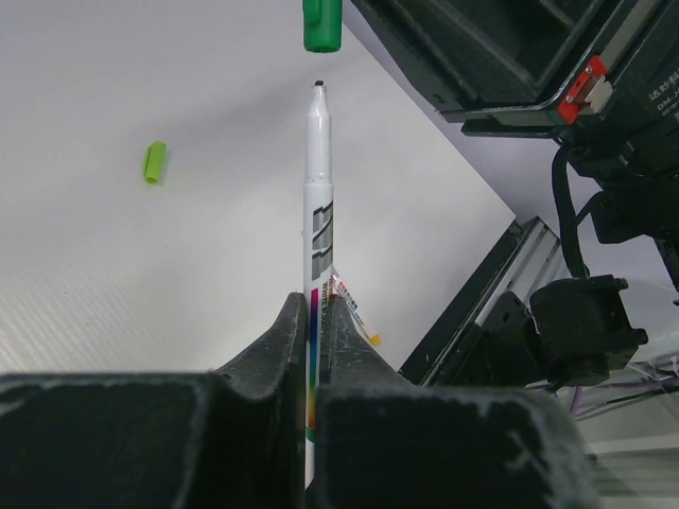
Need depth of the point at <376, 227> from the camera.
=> 466 mm or so.
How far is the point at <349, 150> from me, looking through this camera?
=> Its depth is about 504 mm.
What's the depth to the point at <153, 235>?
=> Estimated at 336 mm.
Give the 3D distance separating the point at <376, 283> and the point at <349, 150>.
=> Looks like 177 mm.
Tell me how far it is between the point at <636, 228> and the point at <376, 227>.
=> About 284 mm.
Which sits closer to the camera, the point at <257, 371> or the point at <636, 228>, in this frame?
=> the point at <257, 371>
